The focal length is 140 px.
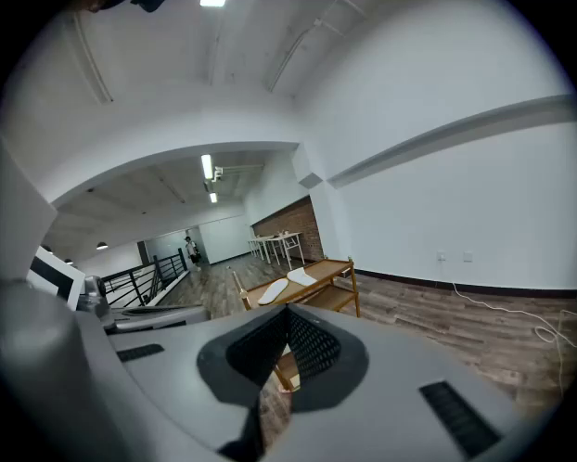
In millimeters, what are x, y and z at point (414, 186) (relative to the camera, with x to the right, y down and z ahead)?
(1224, -440, 1079)

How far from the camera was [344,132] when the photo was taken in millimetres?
1419

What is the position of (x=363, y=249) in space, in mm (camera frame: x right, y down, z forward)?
(1029, 245, 1796)

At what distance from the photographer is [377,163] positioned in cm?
134.9

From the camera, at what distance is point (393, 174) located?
1227 mm

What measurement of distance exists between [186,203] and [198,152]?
4688 mm

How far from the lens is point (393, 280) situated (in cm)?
144.2

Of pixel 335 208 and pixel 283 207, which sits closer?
pixel 335 208

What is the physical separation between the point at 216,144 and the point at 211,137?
9.8 centimetres

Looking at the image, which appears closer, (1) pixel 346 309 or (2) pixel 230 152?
(1) pixel 346 309

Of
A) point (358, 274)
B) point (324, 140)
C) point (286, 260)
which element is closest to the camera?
point (324, 140)

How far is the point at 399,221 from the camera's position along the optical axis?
4.240 feet

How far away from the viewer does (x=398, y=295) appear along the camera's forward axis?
117.7cm

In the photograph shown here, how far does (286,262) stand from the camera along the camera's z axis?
3.705 meters

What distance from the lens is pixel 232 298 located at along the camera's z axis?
2.230 m

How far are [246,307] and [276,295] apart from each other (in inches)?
6.65

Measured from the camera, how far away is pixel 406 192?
3.796ft

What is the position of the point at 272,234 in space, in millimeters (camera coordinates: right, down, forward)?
(-555, 111, 4771)

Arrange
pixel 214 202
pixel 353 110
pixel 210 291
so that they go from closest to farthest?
pixel 353 110
pixel 210 291
pixel 214 202

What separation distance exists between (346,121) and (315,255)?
2350 millimetres

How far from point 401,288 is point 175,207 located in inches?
274.32

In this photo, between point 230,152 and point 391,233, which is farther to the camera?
point 230,152

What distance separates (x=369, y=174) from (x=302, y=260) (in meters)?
2.218
